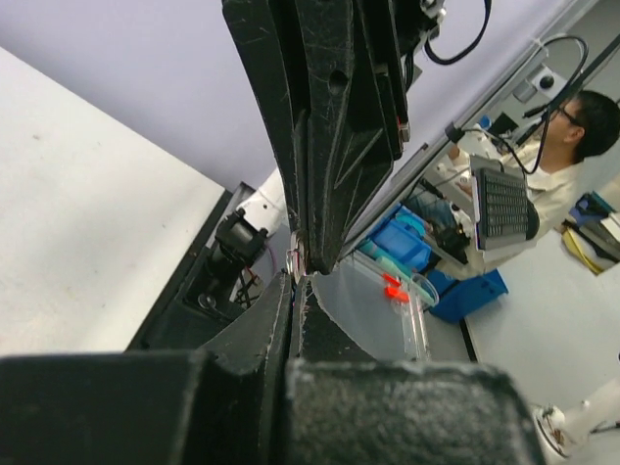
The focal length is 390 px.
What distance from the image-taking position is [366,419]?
0.03m

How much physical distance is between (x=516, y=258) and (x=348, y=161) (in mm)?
3052

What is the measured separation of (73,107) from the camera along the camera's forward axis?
762mm

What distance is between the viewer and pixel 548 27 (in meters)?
0.66

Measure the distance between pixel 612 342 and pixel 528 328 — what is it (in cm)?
48.6

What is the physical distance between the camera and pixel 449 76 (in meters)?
0.73

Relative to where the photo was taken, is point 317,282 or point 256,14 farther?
point 317,282

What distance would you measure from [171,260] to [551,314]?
248.8 centimetres

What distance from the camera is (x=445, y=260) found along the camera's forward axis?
5.077ft

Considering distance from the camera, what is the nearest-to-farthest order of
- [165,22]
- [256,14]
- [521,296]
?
1. [256,14]
2. [165,22]
3. [521,296]

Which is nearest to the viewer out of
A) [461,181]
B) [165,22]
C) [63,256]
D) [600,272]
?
[63,256]

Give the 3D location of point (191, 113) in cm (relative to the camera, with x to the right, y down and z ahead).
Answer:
(-25.9, -26.1, 84.1)

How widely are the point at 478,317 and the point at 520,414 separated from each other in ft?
10.32

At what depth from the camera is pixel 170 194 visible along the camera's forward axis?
2.504 ft

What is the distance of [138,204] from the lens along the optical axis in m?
0.69

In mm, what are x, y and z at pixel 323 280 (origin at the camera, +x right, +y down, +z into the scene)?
(31, 109, 878)

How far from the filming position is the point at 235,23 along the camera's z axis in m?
0.16

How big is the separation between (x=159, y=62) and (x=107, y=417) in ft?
2.92

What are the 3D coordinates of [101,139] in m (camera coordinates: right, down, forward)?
(-0.408, -0.182, 0.747)

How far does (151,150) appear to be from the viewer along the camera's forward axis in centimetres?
81.7

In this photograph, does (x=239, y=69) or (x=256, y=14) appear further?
(x=239, y=69)

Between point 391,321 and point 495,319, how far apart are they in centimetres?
214.0

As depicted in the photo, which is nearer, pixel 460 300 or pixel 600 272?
pixel 600 272
